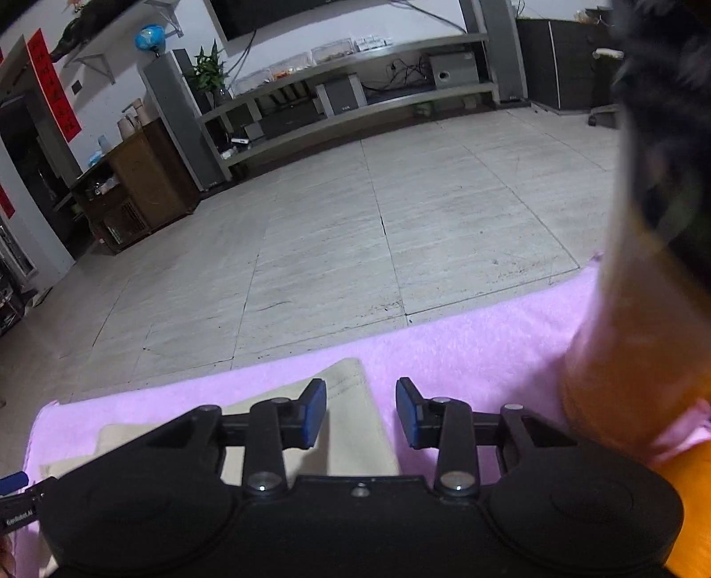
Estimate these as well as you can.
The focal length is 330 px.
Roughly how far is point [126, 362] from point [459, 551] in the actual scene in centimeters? ~129.3cm.
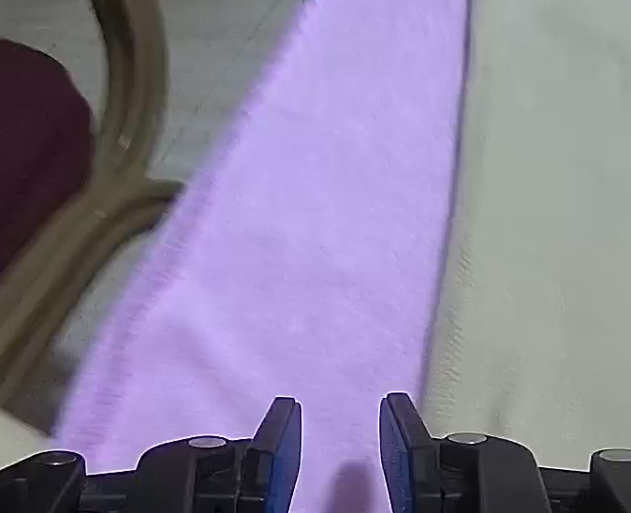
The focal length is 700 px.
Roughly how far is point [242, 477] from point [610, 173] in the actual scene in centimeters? ~19.0cm.
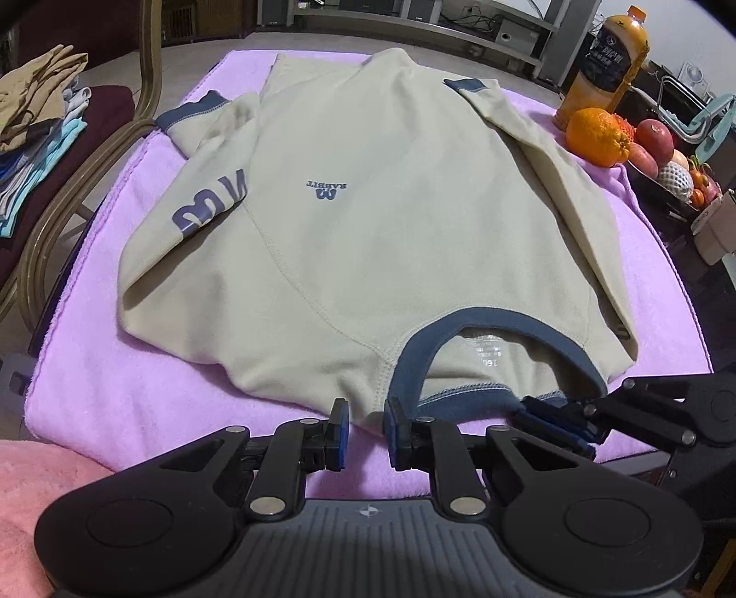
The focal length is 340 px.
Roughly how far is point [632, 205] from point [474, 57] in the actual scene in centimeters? ~219.3cm.
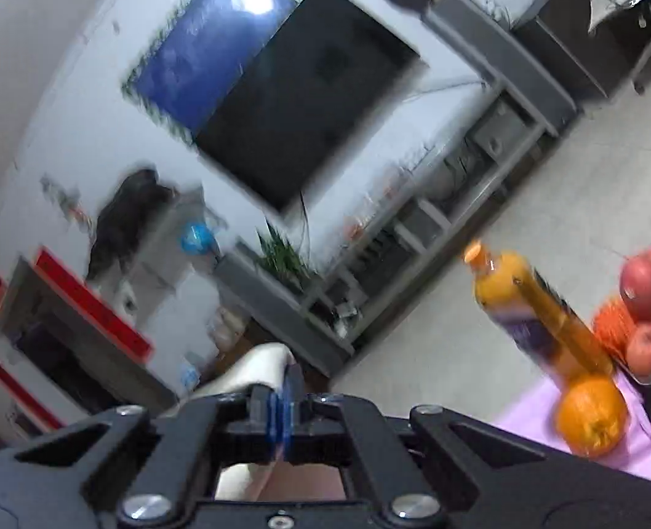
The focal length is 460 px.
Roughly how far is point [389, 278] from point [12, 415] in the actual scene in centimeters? ~367.3cm.
